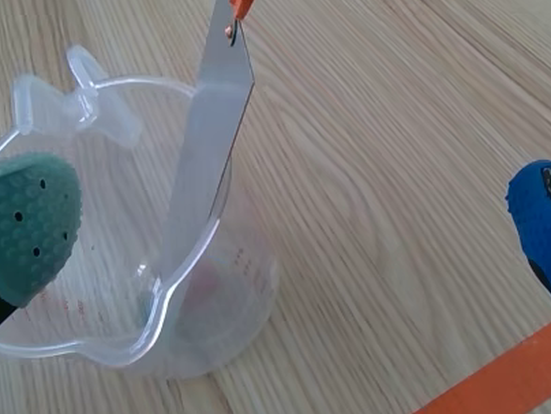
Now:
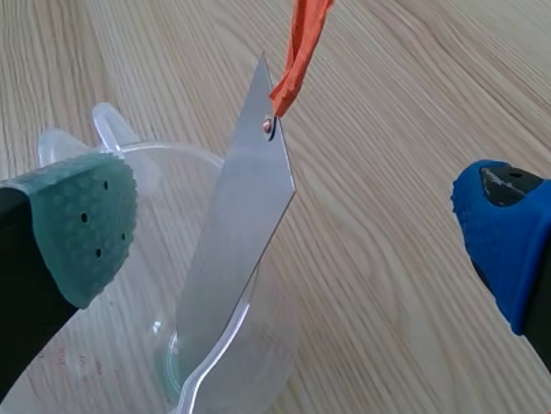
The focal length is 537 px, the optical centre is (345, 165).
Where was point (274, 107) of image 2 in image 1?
[235, 11]
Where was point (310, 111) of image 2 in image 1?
[290, 64]
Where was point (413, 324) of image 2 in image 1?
[393, 261]
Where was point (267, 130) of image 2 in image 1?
[229, 35]
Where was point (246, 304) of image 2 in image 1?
[216, 219]
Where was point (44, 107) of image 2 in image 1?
[26, 73]
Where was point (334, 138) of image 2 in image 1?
[314, 89]
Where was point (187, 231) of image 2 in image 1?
[169, 183]
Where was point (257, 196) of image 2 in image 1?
[221, 104]
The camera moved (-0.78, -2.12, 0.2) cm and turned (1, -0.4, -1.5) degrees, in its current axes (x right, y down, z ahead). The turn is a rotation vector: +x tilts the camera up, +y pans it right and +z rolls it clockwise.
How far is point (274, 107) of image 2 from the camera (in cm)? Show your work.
In image 1: (235, 11)
Lens distortion: small
Without the rotation = (235, 11) rotated by (-1, 0.4, 1.5) degrees = (243, 19)
Shift in y = 19 - 107 = -88 px
Pixels from centre = 19 - 165 = -146 px
Depth = (focal length * move down - pixels from centre * move ahead) / shift = (537 * (-2.12) - (-146) * 0.2) / (-88) = (-1138.44 - (-29.2)) / (-88) = -1109.24 / (-88) = 12.6 cm
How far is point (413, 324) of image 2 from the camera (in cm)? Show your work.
In image 1: (393, 261)
Lens distortion: small
Without the rotation = (393, 261) rotated by (-1, 0.4, 1.5) degrees = (394, 272)
Shift in y = 272 - 324 = -52 px
Pixels from centre = 272 - 165 = 107 px
Depth = (focal length * move down - pixels from centre * move ahead) / shift = (537 * (-2.12) - 107 * 0.2) / (-52) = (-1138.44 - 21.4) / (-52) = -1159.84 / (-52) = 22.3 cm
